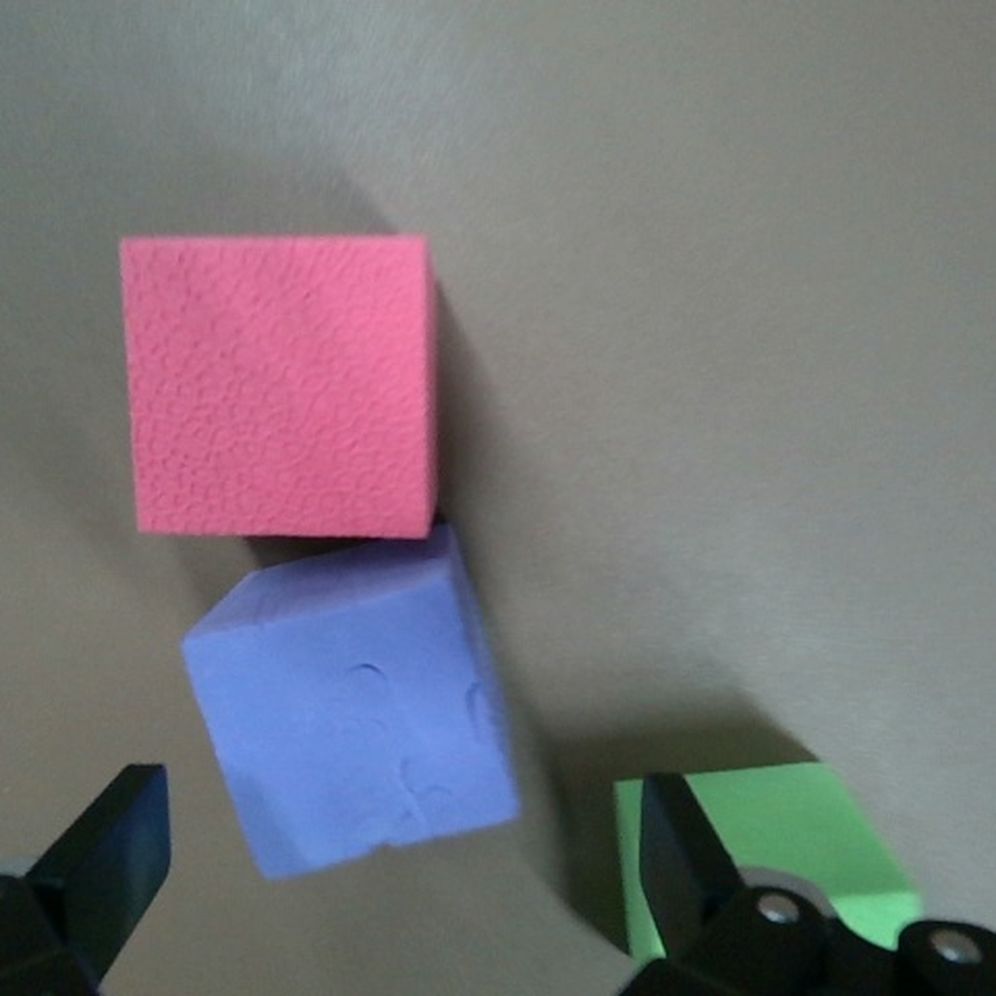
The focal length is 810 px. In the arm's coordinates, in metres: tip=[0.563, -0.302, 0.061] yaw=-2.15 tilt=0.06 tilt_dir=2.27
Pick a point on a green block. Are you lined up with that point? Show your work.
Green block: at (785, 818)
Where the gripper would land: (406, 811)
Error right in the picture ≈ 0.095 m
Error up in the picture ≈ -0.028 m
Picture right, in the arm's axes = (cos(yaw), sin(yaw)) = (cos(-2.15), sin(-2.15)) = (-0.547, -0.837)
Picture up, in the arm's axes = (-sin(yaw), cos(yaw)) = (0.837, -0.547)
Move = error right × picture right + error up × picture up = 0.095 × (-0.547, -0.837) + (-0.028) × (0.837, -0.547) = (-0.075, -0.064) m
Target = tip + move = (0.563, -0.302) + (-0.075, -0.064) = (0.488, -0.366) m
Distance to move = √((-0.075)² + (-0.064)²) = 0.099 m
Lined up (within 0.02 m)? 0.099 ≥ 0.02, so no
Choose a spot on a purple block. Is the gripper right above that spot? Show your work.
Purple block: at (347, 689)
Where the gripper would land: (406, 811)
Error right in the picture ≈ -0.012 m
Error up in the picture ≈ 0.027 m
Picture right, in the arm's axes = (cos(yaw), sin(yaw)) = (cos(-2.15), sin(-2.15)) = (-0.547, -0.837)
Picture up, in the arm's axes = (-sin(yaw), cos(yaw)) = (0.837, -0.547)
Move = error right × picture right + error up × picture up = -0.012 × (-0.547, -0.837) + 0.027 × (0.837, -0.547) = (0.029, -0.005) m
Target = tip + move = (0.563, -0.302) + (0.029, -0.005) = (0.592, -0.307) m
Distance to move = √(0.029² + (-0.005)²) = 0.029 m
Lined up (within 0.02 m)? 0.029 ≥ 0.02, so no
